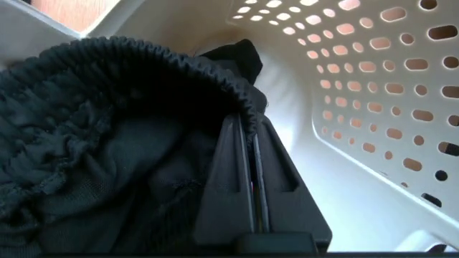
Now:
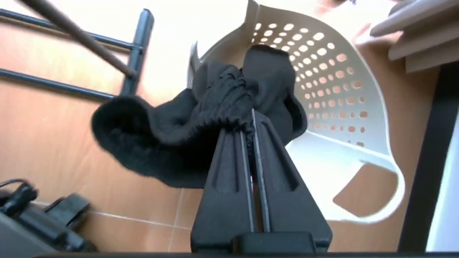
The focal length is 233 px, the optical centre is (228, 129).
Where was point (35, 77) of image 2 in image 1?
out of view
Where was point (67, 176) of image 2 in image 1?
out of view
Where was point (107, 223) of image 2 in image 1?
out of view
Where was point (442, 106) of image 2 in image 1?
out of view
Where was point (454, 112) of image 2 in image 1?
out of view
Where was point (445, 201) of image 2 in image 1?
out of view
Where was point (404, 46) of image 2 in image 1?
out of view
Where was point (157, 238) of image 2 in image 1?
out of view
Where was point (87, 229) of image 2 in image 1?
out of view
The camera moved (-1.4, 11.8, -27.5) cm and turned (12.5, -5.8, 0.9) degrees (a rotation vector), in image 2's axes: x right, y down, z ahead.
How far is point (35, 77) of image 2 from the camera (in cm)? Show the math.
In image 1: out of view, so can't triangulate
Estimated depth ≈ 60.5 cm
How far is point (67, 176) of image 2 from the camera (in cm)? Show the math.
In image 1: out of view, so can't triangulate
Estimated depth ≈ 64.1 cm
